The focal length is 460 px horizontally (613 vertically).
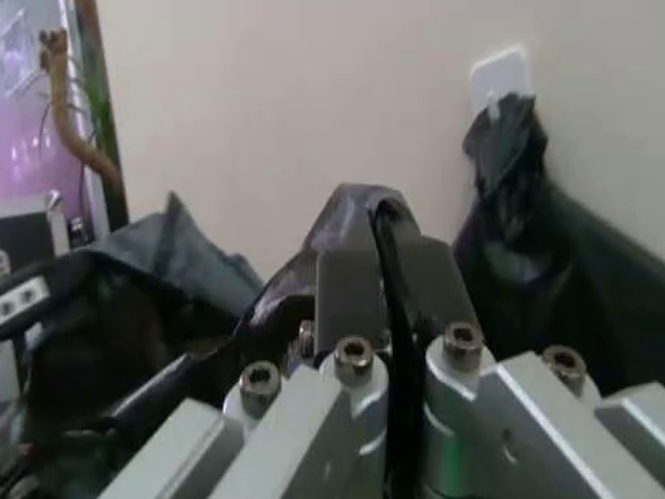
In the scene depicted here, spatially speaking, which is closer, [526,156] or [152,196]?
[526,156]

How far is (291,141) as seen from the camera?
542 mm

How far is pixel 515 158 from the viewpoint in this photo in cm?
36.6

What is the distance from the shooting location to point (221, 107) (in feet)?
1.966

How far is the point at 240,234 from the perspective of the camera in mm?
610

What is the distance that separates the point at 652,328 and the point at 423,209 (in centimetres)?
20.1

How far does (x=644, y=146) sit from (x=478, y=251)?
13.8cm

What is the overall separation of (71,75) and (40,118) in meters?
0.359

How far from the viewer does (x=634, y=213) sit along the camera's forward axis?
0.357 meters

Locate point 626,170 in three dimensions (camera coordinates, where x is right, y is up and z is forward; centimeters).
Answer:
(22.7, 4.6, 35.6)

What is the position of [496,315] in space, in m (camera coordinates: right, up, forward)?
(0.144, -0.043, 0.408)

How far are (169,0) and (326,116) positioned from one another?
0.963ft

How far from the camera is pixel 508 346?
1.320ft

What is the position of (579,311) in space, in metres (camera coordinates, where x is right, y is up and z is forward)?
(0.197, -0.037, 0.372)

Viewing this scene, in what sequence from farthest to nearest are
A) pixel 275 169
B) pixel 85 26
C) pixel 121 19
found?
pixel 85 26, pixel 121 19, pixel 275 169

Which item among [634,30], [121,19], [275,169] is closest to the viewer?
[634,30]

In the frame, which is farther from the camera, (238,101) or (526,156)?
(238,101)

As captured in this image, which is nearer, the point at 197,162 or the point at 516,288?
the point at 516,288

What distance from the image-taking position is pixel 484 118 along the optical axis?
397 mm

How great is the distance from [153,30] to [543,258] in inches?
22.46

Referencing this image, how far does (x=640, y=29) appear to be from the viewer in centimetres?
34.0

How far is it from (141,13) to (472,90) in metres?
0.507

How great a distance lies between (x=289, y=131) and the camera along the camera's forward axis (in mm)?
542
